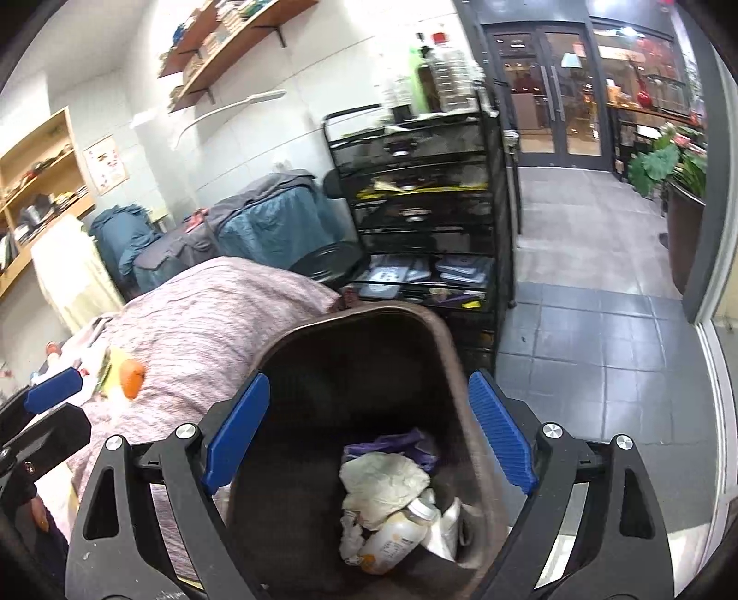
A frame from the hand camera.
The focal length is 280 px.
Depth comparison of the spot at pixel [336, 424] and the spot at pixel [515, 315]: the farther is the spot at pixel [515, 315].
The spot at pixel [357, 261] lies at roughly 875 mm from the camera.
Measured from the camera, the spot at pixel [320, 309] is 434 mm away.
